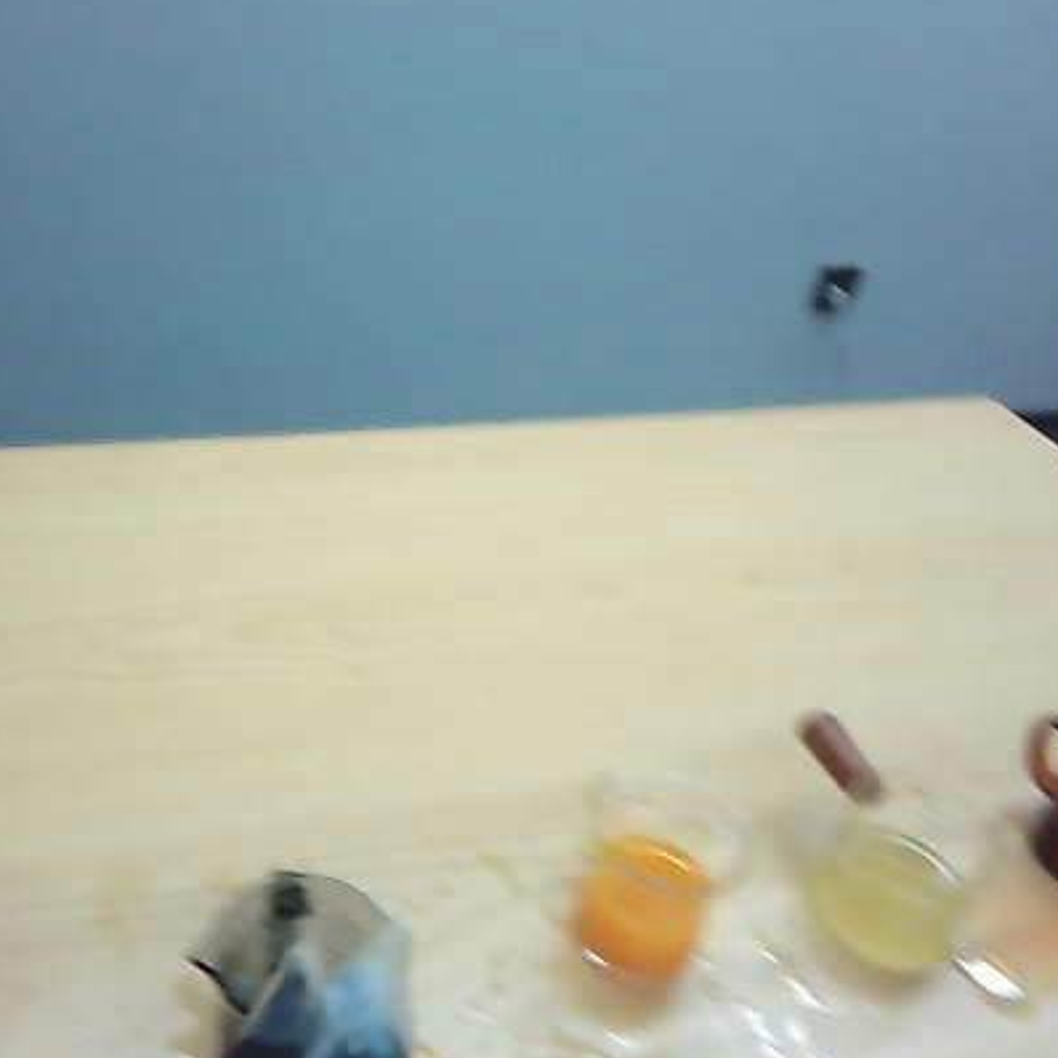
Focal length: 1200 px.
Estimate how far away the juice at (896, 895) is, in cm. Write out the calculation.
Real size ~ 5.3 cm
Edge pixels: (847, 945), (935, 857)
Size in the image = sqrt((935 - 847)**2 + (945 - 857)**2) = 124 px
Depth = focal length * real size / size in the image = 1200 * 5.3 / 124 = 51.3 cm
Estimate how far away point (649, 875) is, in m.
0.451
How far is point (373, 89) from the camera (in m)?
1.747
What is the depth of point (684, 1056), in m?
0.444
